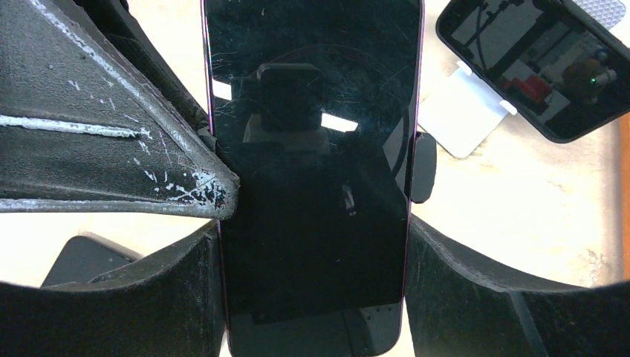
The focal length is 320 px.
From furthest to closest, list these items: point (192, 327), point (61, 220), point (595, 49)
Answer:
point (61, 220) → point (595, 49) → point (192, 327)

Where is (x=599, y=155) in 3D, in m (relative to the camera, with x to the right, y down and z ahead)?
(0.276, -0.029, 0.317)

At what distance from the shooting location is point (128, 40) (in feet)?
0.364

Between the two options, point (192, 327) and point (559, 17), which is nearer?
point (192, 327)

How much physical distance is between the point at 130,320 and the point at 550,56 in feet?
0.972

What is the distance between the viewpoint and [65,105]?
8.6 cm

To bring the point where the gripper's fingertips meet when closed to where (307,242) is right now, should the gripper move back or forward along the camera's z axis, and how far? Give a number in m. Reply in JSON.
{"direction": "back", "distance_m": 0.034}

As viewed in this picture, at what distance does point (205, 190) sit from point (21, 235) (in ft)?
0.972

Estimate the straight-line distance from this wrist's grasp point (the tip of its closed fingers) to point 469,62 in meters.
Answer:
0.217

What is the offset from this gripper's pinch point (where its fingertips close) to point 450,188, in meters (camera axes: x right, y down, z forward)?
(0.124, -0.011, 0.154)

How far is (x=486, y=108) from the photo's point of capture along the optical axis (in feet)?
1.032

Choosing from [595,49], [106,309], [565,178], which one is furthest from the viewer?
[565,178]

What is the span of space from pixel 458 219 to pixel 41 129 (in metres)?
0.297

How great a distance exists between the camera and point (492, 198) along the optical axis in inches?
11.93

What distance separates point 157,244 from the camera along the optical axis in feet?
0.930

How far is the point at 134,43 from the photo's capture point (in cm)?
11.2

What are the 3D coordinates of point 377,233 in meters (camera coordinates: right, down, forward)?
(0.021, 0.018, 0.119)

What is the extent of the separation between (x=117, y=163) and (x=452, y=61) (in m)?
0.332

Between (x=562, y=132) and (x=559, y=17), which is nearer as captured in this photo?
(x=559, y=17)

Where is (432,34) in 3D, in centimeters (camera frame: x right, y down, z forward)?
(11.8, -15.8, 33.9)

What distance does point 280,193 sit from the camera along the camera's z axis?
0.111 meters

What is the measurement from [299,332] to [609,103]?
0.265 meters

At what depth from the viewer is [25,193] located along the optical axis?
88 mm

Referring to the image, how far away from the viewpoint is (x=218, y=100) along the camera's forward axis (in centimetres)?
10.2

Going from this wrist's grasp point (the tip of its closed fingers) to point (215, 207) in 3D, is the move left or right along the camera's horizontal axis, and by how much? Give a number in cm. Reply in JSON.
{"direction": "left", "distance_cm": 3.1}

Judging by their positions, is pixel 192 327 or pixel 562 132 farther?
pixel 562 132

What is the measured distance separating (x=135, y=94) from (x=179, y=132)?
0.048 ft
